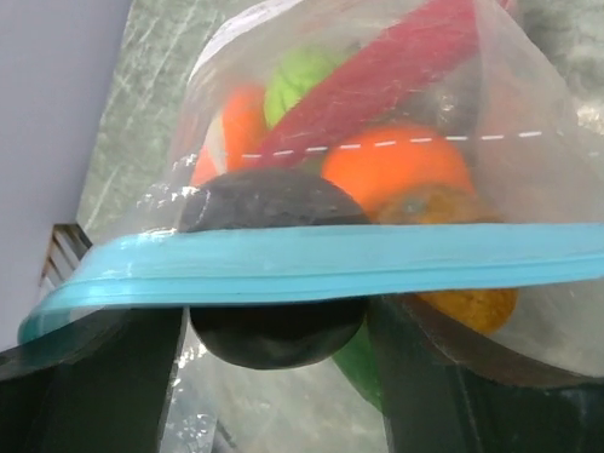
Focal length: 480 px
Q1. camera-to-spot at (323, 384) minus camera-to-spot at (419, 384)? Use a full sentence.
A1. With the spot at (419, 384) set to zero depth, the spot at (323, 384) sits at 20.9 cm.

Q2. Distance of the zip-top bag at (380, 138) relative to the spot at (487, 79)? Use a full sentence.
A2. The Euclidean distance from the spot at (487, 79) to the zip-top bag at (380, 138) measures 5.9 cm.

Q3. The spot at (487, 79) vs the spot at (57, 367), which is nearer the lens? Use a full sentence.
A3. In the comparison between the spot at (487, 79) and the spot at (57, 367), the closer to the camera is the spot at (57, 367).

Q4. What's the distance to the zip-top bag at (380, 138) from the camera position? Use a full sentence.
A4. The distance from the camera to the zip-top bag at (380, 138) is 19.9 cm.

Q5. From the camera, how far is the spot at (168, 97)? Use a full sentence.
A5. The distance between the lens and the spot at (168, 97) is 42.8 cm.

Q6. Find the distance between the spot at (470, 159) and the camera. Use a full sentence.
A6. The range from the camera to the spot at (470, 159) is 20.3 cm.

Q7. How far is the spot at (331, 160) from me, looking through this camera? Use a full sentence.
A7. From the lens, the spot at (331, 160) is about 20.2 cm away.

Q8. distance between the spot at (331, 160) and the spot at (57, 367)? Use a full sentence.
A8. Going straight from the spot at (331, 160) to the spot at (57, 367) covers 14.8 cm.

